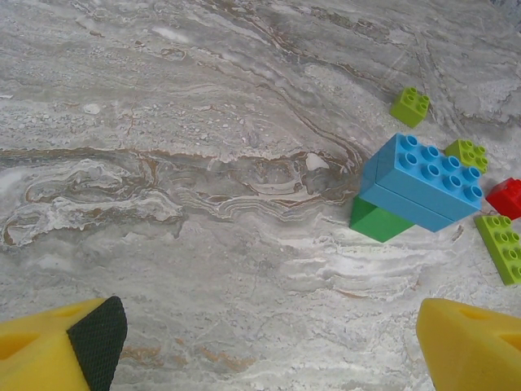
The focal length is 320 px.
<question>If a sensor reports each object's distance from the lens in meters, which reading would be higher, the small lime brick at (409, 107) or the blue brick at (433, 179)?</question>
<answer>the small lime brick</answer>
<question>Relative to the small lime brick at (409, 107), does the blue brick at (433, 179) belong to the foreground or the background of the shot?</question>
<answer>the foreground</answer>
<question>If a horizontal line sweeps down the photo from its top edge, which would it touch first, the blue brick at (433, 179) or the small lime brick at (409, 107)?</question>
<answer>the small lime brick</answer>
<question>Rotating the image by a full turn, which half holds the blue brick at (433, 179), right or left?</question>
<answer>right</answer>
